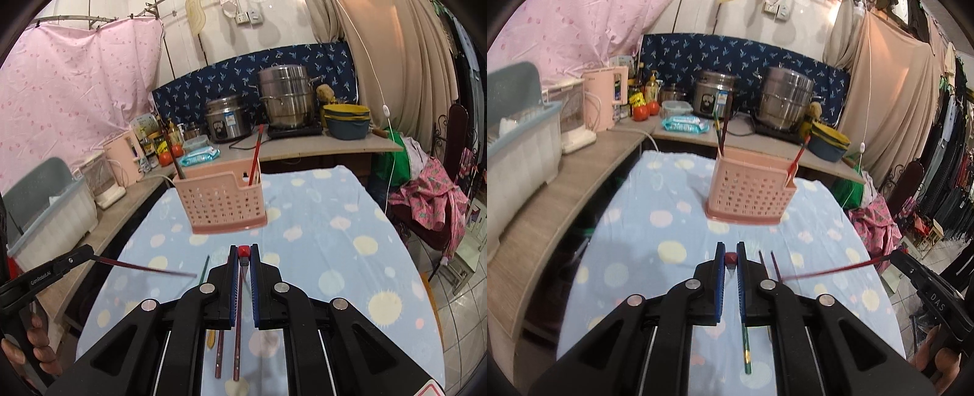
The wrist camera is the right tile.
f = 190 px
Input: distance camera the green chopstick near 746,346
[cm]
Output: Approximately 21.7 cm.
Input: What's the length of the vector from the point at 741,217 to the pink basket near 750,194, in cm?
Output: Roughly 5.8 cm in a straight line.
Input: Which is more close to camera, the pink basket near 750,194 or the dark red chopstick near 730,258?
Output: The dark red chopstick is nearer the lens.
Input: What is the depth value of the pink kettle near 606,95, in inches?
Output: Roughly 20.1 in from the viewpoint.
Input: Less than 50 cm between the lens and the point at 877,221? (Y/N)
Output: N
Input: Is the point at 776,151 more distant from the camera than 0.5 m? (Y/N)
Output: Y
